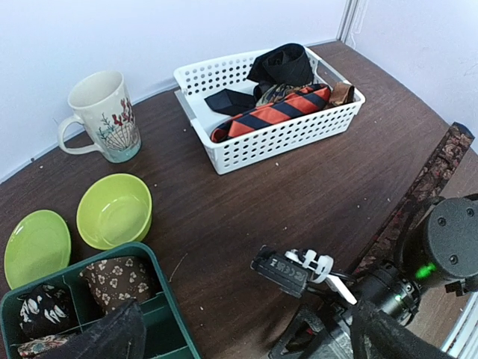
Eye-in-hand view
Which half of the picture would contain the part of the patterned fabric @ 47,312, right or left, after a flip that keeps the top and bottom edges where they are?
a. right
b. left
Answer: a.
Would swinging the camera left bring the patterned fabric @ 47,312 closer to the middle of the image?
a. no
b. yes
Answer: b.
